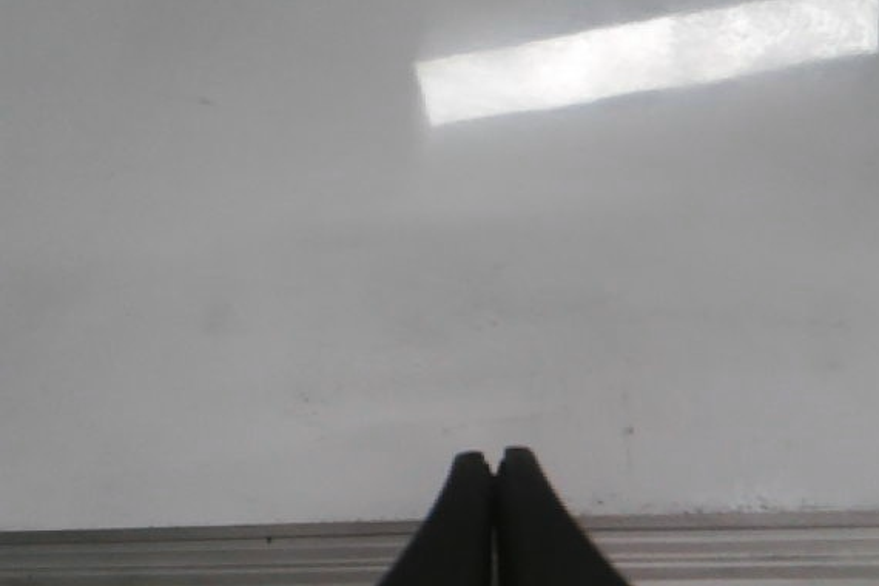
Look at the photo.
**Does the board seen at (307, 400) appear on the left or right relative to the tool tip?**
left

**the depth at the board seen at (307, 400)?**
7 inches

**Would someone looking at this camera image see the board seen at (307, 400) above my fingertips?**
yes

